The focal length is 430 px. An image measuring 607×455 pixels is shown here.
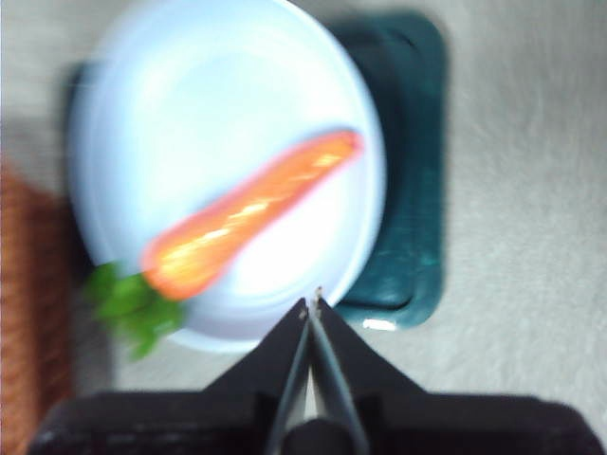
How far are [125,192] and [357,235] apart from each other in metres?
0.163

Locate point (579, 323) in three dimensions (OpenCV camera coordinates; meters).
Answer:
(0.127, 0.046, 0.203)

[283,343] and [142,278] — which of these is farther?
[142,278]

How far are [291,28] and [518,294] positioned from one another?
0.575ft

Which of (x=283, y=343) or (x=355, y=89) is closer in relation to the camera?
(x=283, y=343)

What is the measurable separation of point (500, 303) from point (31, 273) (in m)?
0.275

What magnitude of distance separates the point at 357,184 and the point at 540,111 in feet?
0.300

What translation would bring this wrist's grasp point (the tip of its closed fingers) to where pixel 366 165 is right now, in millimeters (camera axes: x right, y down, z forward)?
(27, -61, 93)

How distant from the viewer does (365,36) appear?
0.222 metres

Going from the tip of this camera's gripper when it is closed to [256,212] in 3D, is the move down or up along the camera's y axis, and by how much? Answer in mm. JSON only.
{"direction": "up", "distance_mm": 37}

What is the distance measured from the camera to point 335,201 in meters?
0.233

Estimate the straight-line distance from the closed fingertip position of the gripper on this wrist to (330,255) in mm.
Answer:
111

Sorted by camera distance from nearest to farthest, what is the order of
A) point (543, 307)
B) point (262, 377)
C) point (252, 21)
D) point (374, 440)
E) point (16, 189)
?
point (374, 440) → point (262, 377) → point (543, 307) → point (252, 21) → point (16, 189)

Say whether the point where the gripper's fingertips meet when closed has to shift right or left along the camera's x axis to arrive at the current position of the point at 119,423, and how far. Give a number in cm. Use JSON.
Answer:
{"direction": "left", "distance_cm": 2.5}

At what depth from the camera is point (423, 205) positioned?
21.9 centimetres

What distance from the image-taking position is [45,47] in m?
0.329

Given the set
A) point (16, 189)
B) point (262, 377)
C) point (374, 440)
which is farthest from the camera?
point (16, 189)

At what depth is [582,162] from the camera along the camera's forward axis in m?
0.196

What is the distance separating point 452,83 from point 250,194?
0.115m

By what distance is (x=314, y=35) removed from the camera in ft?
0.694

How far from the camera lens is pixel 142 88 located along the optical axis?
0.269 metres

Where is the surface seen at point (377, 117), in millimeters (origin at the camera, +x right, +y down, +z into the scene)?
(35, -57, 223)

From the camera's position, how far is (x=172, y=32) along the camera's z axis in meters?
0.251

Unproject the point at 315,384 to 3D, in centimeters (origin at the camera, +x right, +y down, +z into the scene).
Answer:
(0.1, 4.4, 11.9)

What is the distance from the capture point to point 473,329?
8.75 inches

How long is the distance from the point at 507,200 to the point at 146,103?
220 mm

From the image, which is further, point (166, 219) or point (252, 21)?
point (166, 219)
